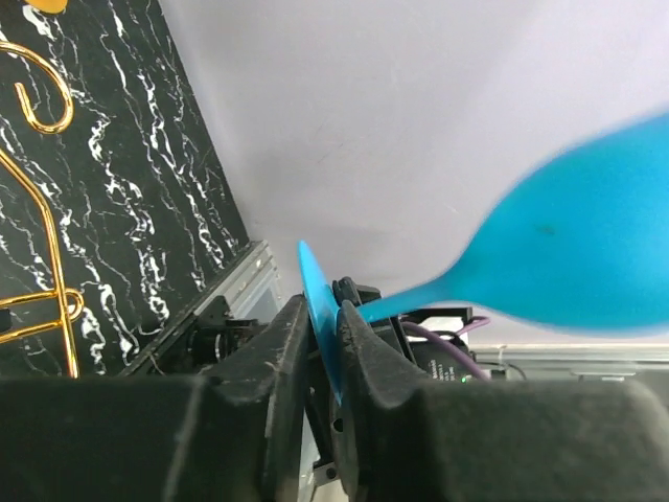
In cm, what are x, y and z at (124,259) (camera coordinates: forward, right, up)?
(54.6, -27.1, -0.8)

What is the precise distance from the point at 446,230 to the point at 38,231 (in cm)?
60.9

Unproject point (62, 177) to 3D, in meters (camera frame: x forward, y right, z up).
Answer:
(0.474, -0.310, 0.089)

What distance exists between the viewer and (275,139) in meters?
0.741

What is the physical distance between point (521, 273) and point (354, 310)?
66 mm

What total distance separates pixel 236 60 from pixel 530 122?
48.3cm

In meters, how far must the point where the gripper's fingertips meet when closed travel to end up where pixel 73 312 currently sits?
0.428

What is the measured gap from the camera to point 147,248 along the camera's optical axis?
23.00 inches

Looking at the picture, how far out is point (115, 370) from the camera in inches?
20.35

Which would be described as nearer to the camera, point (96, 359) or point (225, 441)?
point (225, 441)

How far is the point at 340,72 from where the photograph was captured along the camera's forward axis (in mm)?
652

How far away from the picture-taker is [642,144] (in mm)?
135

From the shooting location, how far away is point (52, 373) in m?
0.449

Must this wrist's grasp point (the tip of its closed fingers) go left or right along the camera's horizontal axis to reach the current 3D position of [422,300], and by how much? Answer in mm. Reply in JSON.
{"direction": "right", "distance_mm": 40}

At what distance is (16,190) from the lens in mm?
426

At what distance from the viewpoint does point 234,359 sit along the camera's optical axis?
0.087 meters

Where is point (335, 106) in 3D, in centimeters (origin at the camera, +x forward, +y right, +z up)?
(68.0, 1.3, 24.5)

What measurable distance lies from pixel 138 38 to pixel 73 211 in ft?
0.970

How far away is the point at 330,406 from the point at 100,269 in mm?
410

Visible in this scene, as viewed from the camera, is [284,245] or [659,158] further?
[284,245]

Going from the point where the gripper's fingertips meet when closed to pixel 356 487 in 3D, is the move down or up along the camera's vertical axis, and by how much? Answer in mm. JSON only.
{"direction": "down", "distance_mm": 24}

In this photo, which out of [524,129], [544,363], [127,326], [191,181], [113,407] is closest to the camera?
[113,407]

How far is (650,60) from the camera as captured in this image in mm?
526

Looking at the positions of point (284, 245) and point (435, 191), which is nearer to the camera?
point (435, 191)

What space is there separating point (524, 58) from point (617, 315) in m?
0.547

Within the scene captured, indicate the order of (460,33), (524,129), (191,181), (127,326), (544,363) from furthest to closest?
1. (544,363)
2. (191,181)
3. (524,129)
4. (460,33)
5. (127,326)

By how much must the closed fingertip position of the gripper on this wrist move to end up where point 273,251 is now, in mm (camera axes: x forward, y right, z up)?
(729, -113, 24)
